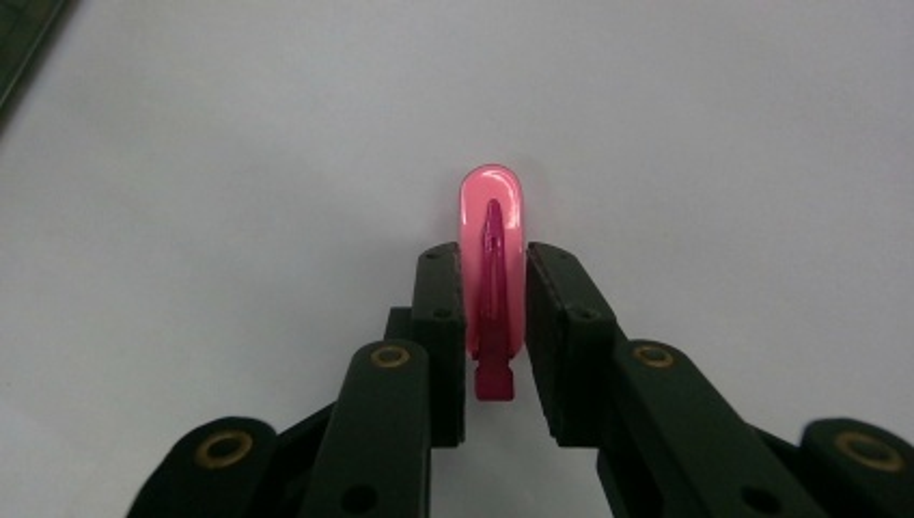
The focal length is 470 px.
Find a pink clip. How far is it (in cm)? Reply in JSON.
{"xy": [490, 188], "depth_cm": 9.3}
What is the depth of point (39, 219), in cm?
12.6
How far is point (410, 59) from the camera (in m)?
0.122
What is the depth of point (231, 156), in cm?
12.4
